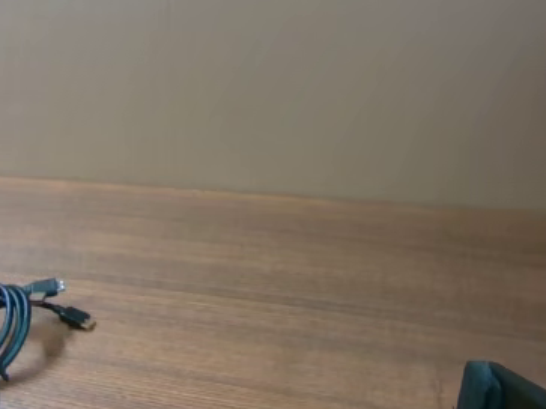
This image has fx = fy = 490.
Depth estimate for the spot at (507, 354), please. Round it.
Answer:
roughly 38 centimetres
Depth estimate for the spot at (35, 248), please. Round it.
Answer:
roughly 50 centimetres
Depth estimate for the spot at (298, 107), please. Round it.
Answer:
roughly 59 centimetres
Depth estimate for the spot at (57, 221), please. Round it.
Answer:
roughly 56 centimetres
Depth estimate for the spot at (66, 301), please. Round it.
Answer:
roughly 42 centimetres
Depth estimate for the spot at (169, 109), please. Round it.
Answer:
roughly 61 centimetres
